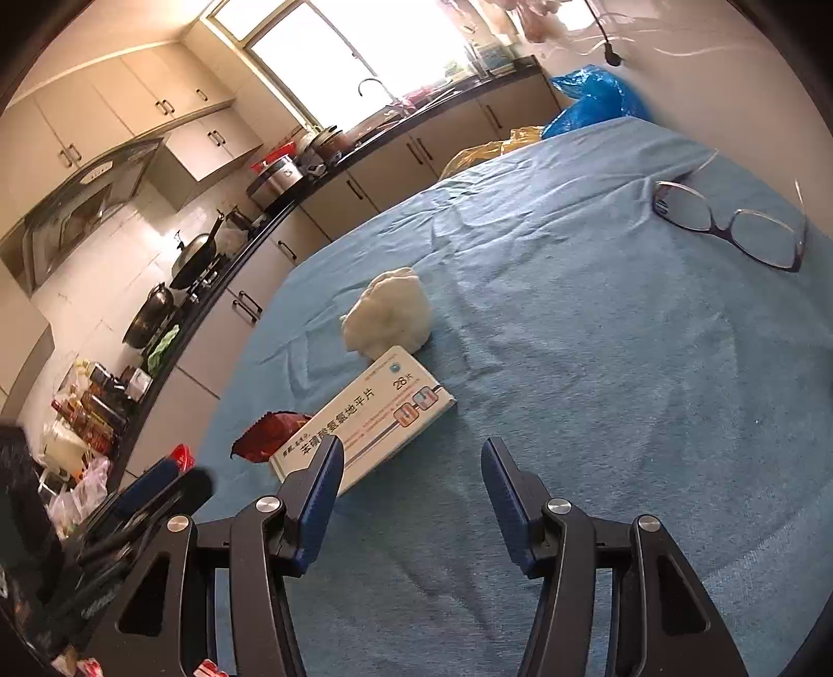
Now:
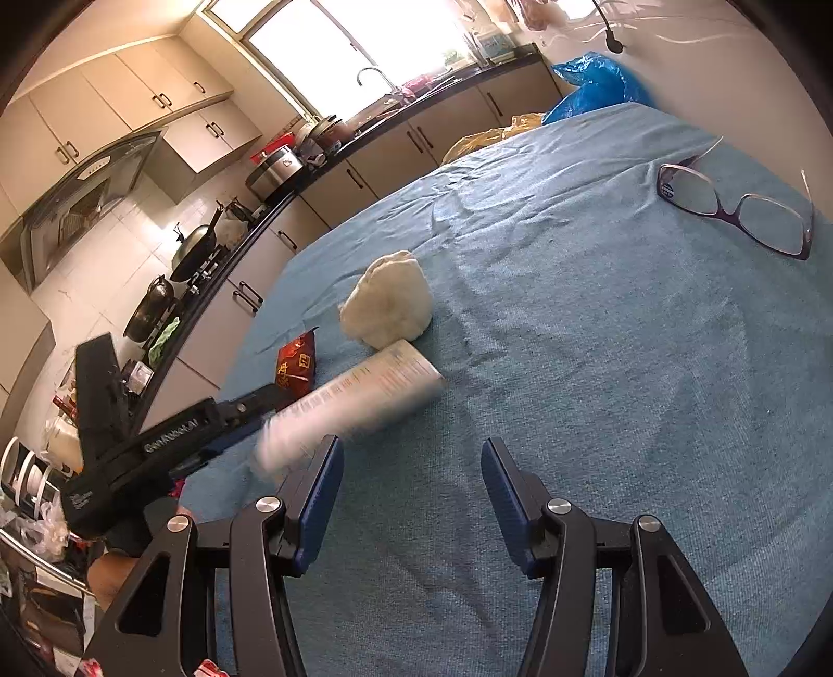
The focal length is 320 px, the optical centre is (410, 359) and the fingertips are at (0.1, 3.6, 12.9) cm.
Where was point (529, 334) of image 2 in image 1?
[526, 349]
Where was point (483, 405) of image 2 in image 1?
[481, 418]
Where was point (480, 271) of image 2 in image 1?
[479, 286]
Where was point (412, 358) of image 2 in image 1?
[413, 369]
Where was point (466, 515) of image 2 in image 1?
[466, 522]
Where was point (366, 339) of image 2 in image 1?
[367, 352]
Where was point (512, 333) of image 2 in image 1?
[510, 348]
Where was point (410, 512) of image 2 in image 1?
[412, 520]
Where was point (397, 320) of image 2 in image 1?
[398, 333]
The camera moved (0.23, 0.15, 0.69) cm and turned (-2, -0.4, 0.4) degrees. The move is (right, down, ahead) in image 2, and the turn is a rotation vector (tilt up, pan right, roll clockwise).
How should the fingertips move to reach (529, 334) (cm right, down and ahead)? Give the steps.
In image 1: (526, 349)
Lens distortion: small
Without the rotation = (526, 349) rotated by (2, 0.4, -0.4) degrees = (529, 337)
Parallax in y = 337 - 334 = 3 px, too small to triangulate
Estimated depth ~ 17.0 cm
Right of the camera ~ 6.7 cm
Down from the camera ~ -1.4 cm
Offset = (right, down, depth) - fingertips = (6.7, -1.4, 17.0) - (0.1, 3.6, 12.9) = (6.6, -5.0, 4.1) cm
Would closing now pinch that exact spot? no
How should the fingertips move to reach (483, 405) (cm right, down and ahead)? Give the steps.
In image 1: (481, 418)
Lens distortion: small
Without the rotation = (481, 418) rotated by (2, 0.4, -0.4) degrees = (483, 406)
Parallax in y = 406 - 405 = 1 px, too small to triangulate
Estimated depth ~ 15.9 cm
Right of the camera = (x - centre x) * depth / focal length = (483 - 410) * 15.9 / 320 = 3.6 cm
Down from the camera = (y - centre y) * depth / focal length = (405 - 359) * 15.9 / 320 = 2.3 cm
Offset = (right, down, depth) - fingertips = (3.6, 2.3, 15.9) - (0.1, 3.6, 12.9) = (3.5, -1.3, 3.0) cm
Would closing now pinch that exact spot? no
